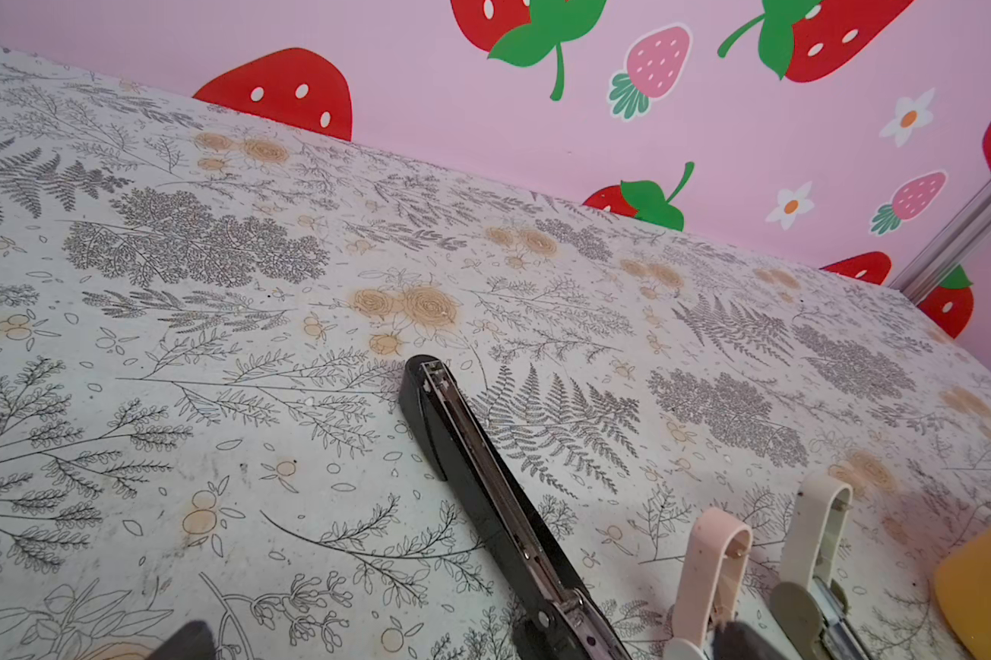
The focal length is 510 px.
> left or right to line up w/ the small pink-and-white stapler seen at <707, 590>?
right
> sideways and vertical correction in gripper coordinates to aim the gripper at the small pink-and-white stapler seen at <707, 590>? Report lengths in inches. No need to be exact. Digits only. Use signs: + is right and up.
[4, -4]
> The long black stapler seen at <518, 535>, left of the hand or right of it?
right
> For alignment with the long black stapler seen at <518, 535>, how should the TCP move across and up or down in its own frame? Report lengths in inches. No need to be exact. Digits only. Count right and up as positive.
[1, -3]
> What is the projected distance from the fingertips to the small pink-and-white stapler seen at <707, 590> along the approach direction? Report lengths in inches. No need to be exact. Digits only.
3
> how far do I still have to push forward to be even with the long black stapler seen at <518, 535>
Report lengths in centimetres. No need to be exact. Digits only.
11
